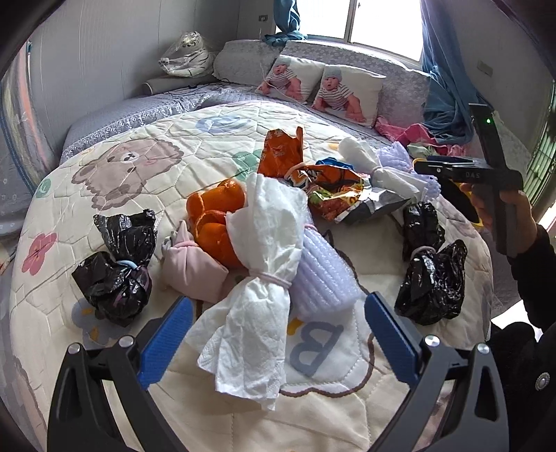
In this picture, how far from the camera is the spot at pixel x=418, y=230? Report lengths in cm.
18.8 cm
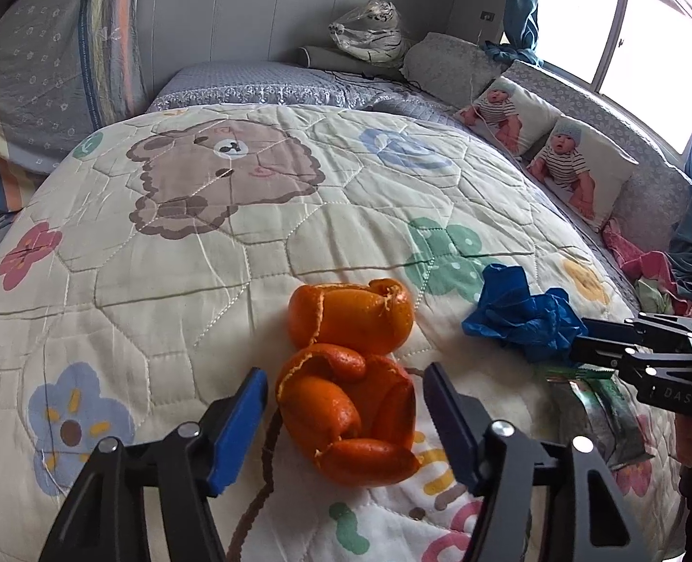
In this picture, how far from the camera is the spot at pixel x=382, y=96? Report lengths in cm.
117.4 cm
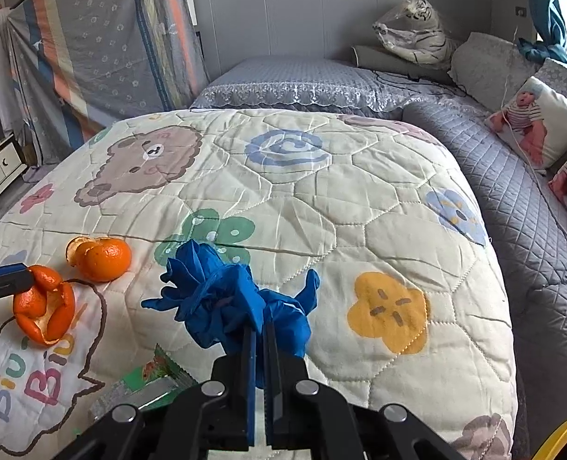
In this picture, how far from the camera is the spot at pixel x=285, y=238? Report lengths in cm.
24.9 cm
